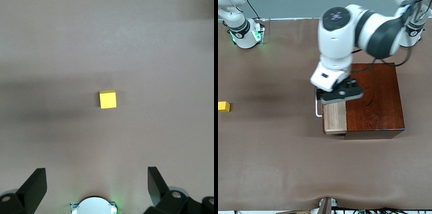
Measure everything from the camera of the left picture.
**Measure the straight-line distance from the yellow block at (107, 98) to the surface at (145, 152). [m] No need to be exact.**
0.27 m.

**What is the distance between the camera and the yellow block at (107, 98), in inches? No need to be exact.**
21 in.

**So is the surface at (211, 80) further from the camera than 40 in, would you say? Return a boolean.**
False

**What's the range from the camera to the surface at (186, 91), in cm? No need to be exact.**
59 cm.

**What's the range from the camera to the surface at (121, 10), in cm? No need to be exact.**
51 cm.

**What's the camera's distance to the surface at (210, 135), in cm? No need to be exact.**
65 cm.

